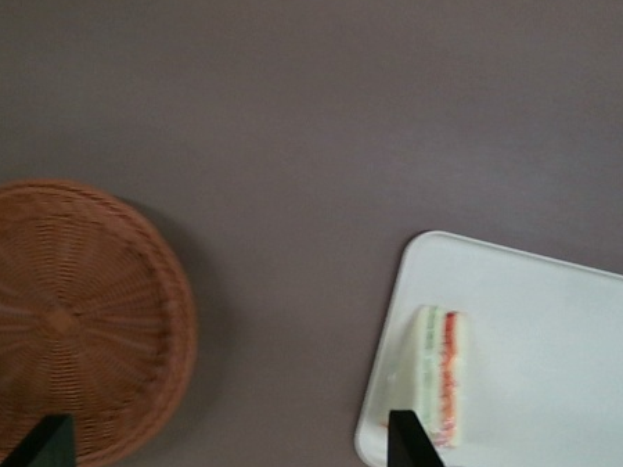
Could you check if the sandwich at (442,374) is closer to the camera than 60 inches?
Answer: Yep
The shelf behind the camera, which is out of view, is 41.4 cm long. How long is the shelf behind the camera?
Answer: The shelf behind the camera is 41.4 cm long.
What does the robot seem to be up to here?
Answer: It seems to be getting ready to pick up the sandwich, perhaps to move it to another container.
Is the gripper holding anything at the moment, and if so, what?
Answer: Nothing, it looks empty.
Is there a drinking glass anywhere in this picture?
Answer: No, there isn't.
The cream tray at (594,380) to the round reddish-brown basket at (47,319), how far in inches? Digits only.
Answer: 23.1
